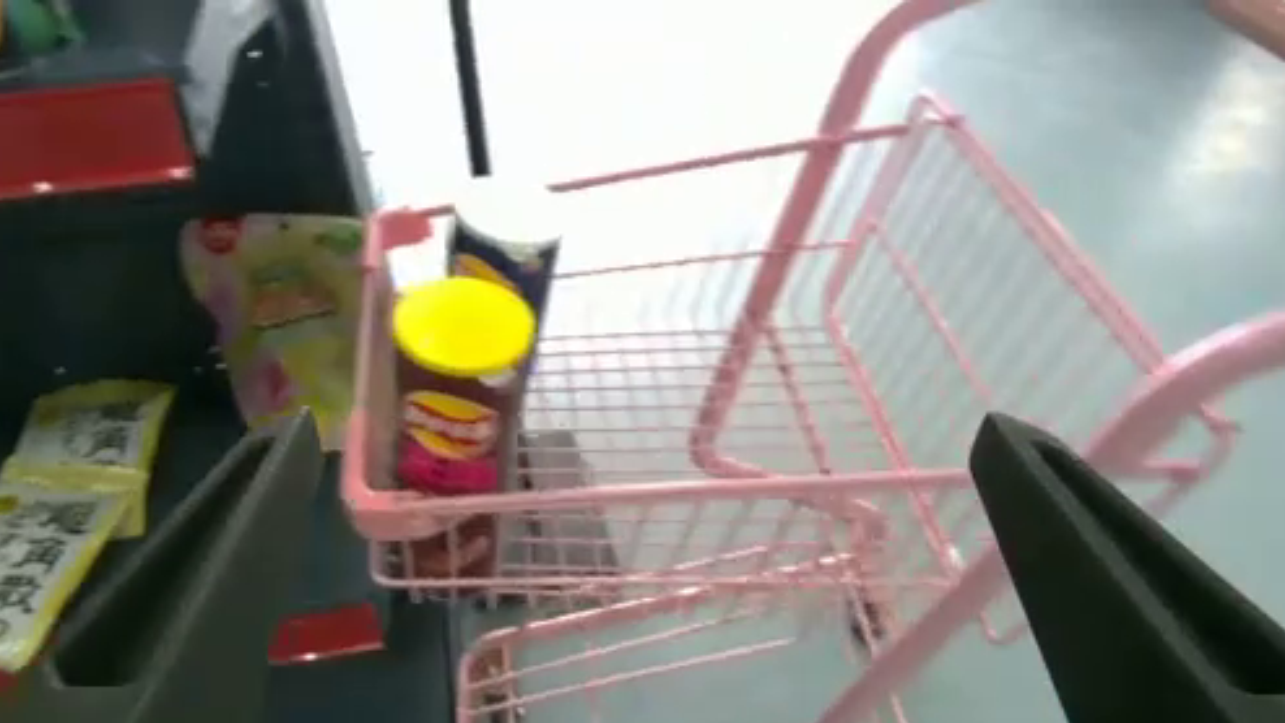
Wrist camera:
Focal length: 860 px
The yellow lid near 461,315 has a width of 0.067 m.
